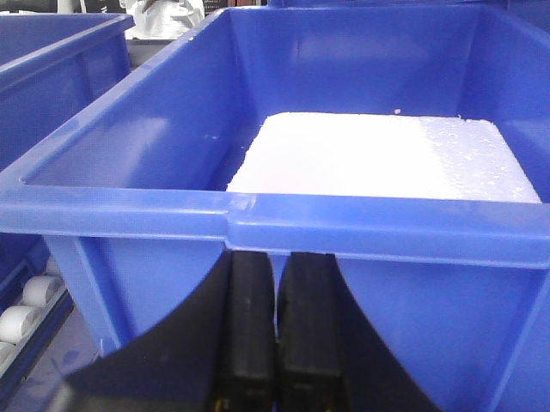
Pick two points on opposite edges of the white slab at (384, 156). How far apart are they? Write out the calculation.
True span ≈ 27.2 cm
Endpoints: (246, 151), (518, 161)
Apparent span = √((518 - 246)² + (161 - 151)²) = 272 px
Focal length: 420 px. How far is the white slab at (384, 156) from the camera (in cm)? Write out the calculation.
Distance = focal length × true span / apparent span = 420 × 27.2 / 272 = 42.0 cm
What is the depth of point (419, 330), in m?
0.191
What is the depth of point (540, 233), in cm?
14.5
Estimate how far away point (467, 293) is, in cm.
17.0
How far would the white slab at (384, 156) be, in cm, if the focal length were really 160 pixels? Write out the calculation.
Distance = focal length × true span / apparent span = 160 × 27.2 / 272 = 16.0 cm
